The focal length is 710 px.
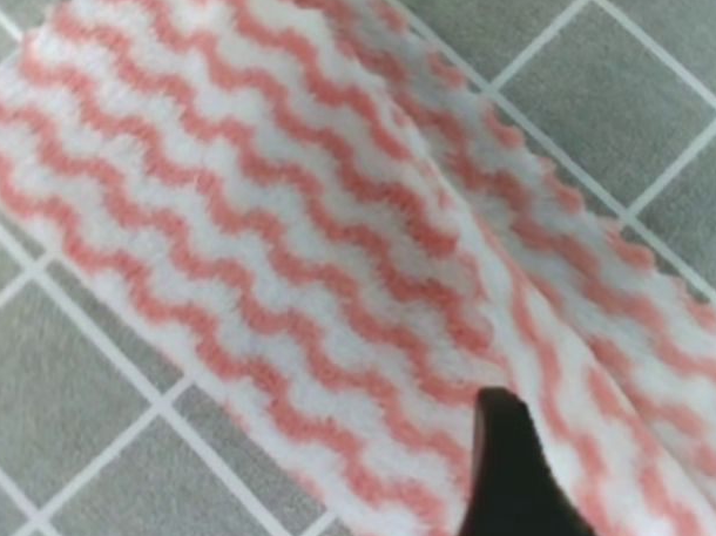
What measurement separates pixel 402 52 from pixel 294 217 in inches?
2.07

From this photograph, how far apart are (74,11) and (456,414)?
143 mm

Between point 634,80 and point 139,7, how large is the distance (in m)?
0.13

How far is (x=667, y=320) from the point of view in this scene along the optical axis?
0.18 meters

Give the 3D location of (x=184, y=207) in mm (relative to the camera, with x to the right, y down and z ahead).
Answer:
(-44, -15, 180)

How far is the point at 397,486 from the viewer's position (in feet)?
0.54

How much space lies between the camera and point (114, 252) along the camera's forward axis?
17.6cm

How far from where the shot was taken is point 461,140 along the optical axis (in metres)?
0.18

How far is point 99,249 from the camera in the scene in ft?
0.58

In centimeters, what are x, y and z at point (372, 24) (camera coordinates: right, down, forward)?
(0.4, -6.4, 19.1)

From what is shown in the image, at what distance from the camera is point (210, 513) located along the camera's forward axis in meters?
0.17

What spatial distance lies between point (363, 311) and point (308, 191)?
0.03 metres

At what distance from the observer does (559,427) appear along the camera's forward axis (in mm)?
170

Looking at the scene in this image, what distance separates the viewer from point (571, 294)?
17.8cm

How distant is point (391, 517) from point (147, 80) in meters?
0.12

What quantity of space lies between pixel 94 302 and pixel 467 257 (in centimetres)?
9.3

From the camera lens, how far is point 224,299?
175 mm

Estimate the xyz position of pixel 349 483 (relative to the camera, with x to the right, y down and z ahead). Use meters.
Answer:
(-0.002, 0.050, 0.165)
